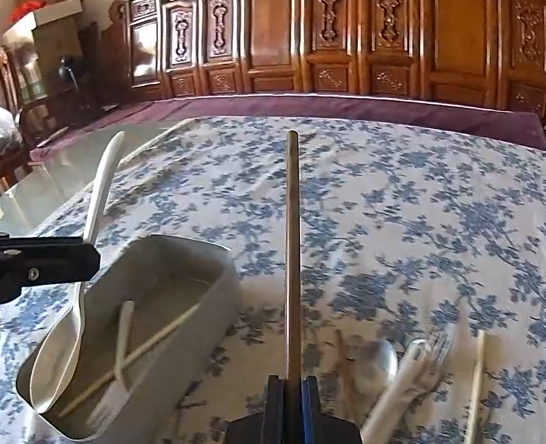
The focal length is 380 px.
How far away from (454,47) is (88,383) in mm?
1336

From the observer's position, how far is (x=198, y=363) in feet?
0.942

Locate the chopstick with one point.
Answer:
(292, 250)

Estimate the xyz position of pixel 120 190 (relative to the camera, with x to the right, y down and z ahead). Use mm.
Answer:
(-264, -63, 628)

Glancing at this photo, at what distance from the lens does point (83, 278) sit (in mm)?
166

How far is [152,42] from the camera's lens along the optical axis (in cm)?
168.2

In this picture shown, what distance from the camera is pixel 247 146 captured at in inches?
26.93

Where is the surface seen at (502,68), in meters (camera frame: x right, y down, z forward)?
(0.734, -0.550, 1.024)

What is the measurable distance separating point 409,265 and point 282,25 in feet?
4.266

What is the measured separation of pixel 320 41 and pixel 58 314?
128.6 centimetres

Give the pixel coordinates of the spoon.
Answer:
(66, 336)

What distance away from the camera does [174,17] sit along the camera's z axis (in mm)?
1576

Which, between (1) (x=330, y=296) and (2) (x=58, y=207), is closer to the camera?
(1) (x=330, y=296)

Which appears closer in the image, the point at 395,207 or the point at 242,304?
the point at 242,304

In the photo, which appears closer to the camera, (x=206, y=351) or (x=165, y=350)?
(x=165, y=350)

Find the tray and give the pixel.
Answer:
(195,305)

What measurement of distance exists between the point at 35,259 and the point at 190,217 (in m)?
0.363

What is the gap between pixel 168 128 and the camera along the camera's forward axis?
0.871 metres

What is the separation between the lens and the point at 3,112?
5.335 ft

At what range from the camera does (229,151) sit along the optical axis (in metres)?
0.675
